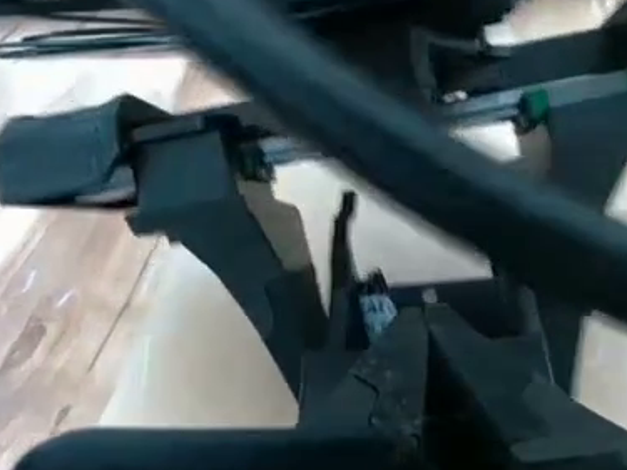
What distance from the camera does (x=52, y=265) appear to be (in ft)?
0.704

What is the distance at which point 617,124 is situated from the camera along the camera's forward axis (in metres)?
0.115

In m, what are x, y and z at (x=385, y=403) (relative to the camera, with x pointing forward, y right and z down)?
(0.065, 0.009, 0.020)

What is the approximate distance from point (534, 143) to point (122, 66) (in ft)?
0.825

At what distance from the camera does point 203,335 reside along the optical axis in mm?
180

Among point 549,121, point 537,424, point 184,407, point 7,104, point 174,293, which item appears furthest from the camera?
point 7,104

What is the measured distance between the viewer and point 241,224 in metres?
0.125

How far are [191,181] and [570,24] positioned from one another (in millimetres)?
231

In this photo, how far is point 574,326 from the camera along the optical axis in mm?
123

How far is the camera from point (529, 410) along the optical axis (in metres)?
0.062

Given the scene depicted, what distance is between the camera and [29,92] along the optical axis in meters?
0.309

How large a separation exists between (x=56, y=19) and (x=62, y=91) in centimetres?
9.7

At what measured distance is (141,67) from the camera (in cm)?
30.7

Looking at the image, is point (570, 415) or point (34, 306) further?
point (34, 306)

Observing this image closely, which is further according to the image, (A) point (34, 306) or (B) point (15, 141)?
(A) point (34, 306)

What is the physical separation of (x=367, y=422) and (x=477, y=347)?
3.0cm

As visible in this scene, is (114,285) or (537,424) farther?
(114,285)

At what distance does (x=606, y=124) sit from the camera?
0.377 ft

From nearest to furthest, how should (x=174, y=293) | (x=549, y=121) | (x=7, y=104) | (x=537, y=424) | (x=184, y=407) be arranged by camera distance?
(x=537, y=424), (x=549, y=121), (x=184, y=407), (x=174, y=293), (x=7, y=104)

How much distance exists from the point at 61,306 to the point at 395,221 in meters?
0.122

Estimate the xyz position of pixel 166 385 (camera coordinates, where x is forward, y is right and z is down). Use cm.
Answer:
(17.0, -4.4, 4.6)

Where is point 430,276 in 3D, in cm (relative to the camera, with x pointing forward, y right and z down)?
(17.8, 3.9, 1.4)

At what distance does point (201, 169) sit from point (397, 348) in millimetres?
66
